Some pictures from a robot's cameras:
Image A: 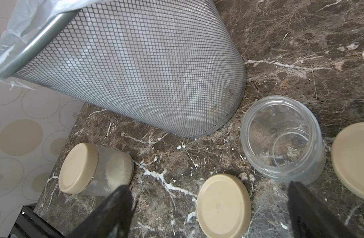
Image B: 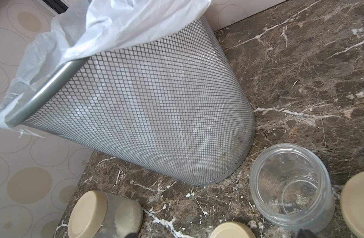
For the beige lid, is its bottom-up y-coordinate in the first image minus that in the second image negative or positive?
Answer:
positive
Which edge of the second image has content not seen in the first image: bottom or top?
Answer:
top
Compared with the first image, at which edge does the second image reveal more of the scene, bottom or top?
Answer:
top
